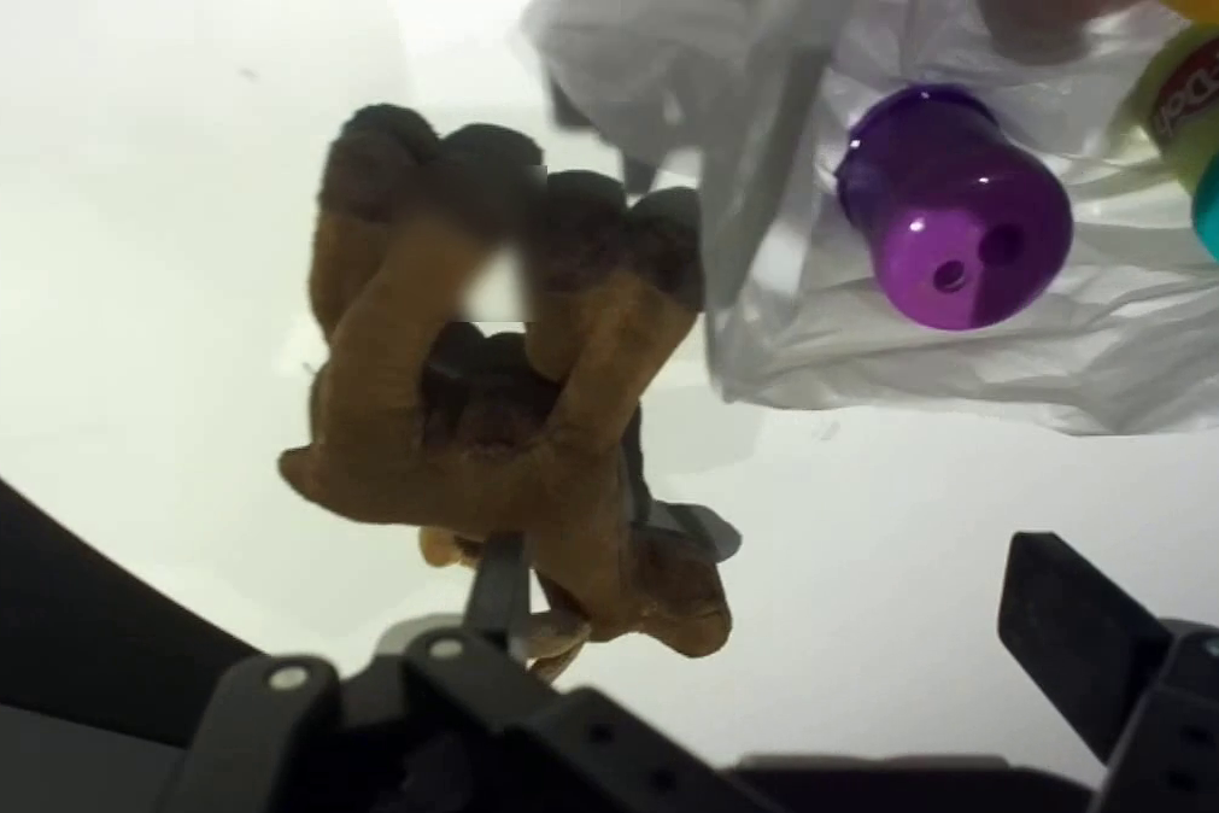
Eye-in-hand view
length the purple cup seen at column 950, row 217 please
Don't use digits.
Seven centimetres.
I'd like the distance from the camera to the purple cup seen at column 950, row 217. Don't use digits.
Twenty-one centimetres.
